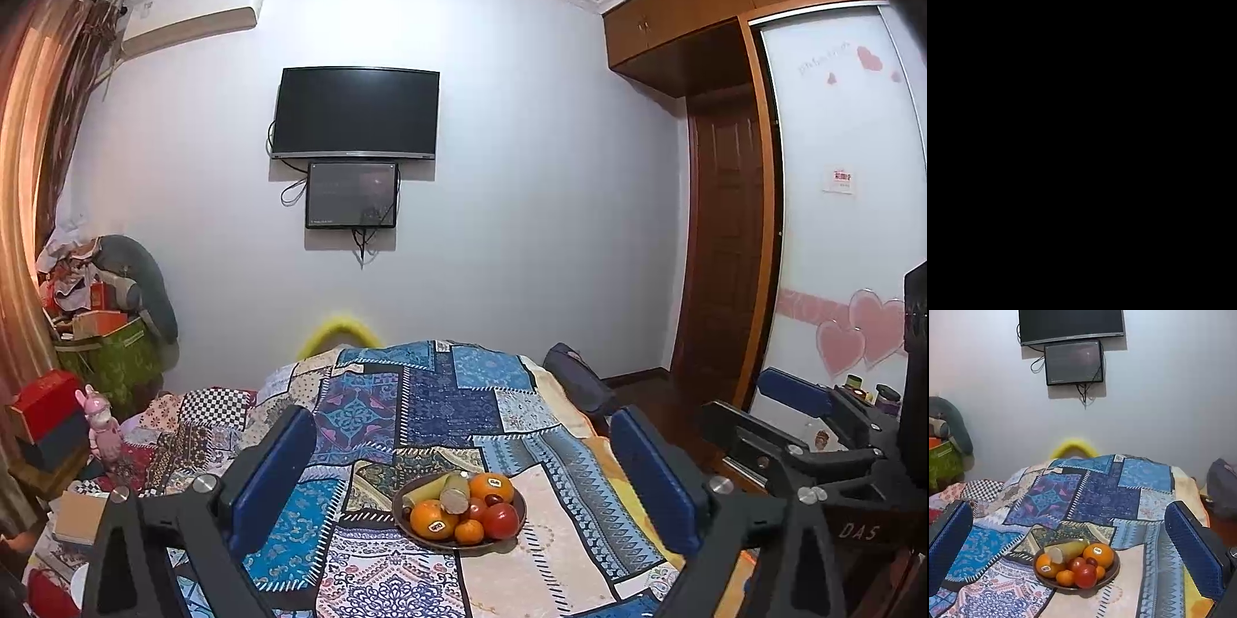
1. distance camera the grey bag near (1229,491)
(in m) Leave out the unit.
1.4
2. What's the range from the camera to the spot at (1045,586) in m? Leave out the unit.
0.4
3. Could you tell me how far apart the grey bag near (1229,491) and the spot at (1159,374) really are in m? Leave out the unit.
1.0
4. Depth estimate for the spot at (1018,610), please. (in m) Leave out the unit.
0.4
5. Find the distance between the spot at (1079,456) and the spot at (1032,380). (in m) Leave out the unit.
0.7
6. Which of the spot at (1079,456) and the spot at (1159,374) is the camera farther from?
spot at (1079,456)
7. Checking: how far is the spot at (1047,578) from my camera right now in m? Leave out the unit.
0.4
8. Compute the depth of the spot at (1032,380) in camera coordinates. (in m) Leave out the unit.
1.6
